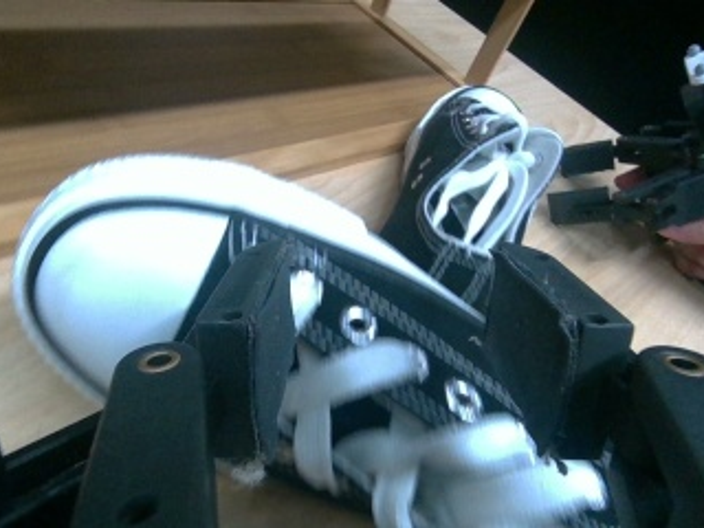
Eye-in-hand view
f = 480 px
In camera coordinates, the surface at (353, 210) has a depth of 0.282 m.
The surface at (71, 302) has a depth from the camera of 0.128 m.
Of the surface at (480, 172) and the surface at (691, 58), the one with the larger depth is the surface at (691, 58).
